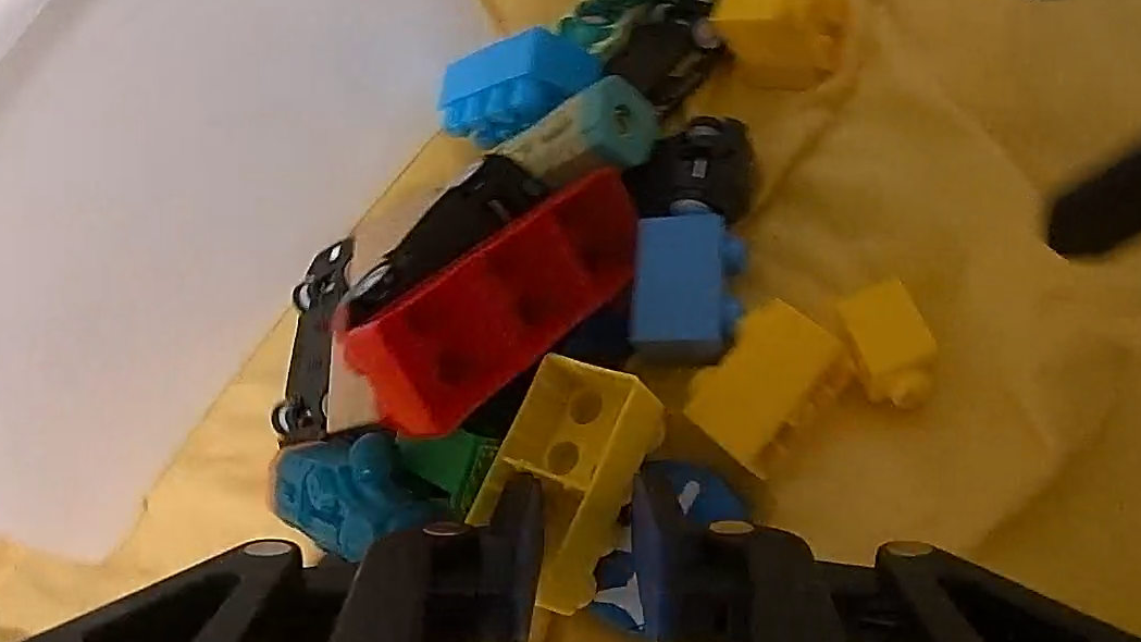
With the camera held level facing south, which way from centre lies the yellow block at (782, 369), west or east?
west
What sign is the yellow block at (782, 369)'s horizontal offset from centre if rightward counts as positive, negative or positive?
positive
